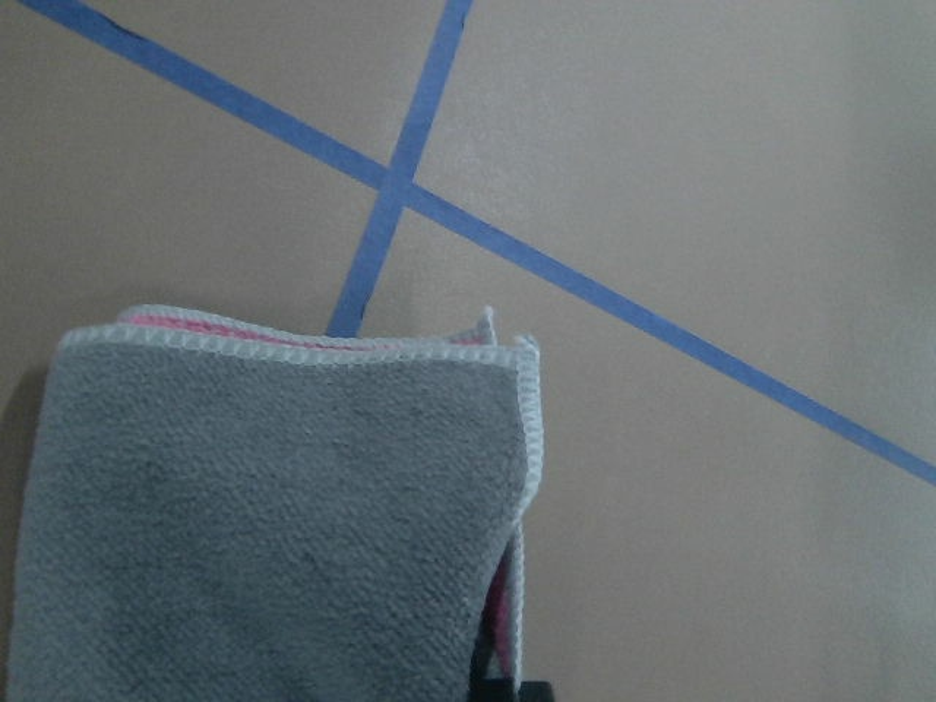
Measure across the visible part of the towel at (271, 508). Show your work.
True size ~ 12.2 cm
Endpoints: (26, 502), (521, 515)
Size in the image = sqrt((521 - 26)**2 + (515 - 502)**2) = 495 px
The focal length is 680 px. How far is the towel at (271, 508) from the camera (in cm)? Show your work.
Distance from the camera = focal length * true size / size in the image = 680 * 12.2 / 495 = 16.8 cm
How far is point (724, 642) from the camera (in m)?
0.28
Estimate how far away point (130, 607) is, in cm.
16.0
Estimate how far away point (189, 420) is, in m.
0.17
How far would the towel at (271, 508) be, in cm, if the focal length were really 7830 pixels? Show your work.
Distance from the camera = focal length * true size / size in the image = 7830 * 12.2 / 495 = 193.0 cm
